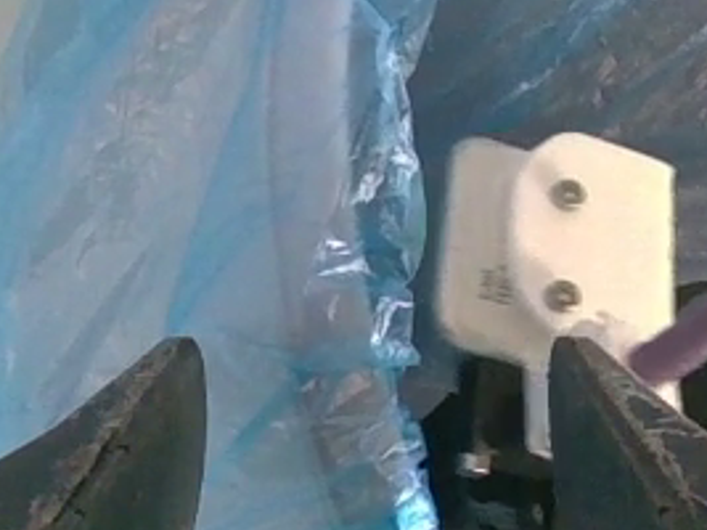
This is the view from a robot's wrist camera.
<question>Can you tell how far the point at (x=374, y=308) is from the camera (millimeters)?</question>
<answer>153 mm.</answer>
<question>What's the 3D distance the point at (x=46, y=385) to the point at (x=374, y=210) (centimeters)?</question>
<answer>6.1 cm.</answer>
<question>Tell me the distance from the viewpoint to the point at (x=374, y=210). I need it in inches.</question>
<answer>6.2 in.</answer>
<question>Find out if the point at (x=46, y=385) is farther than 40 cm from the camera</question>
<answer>Nope.</answer>
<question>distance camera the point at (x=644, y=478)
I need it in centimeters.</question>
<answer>9.5 cm.</answer>
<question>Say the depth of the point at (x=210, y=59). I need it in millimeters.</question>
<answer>169 mm.</answer>
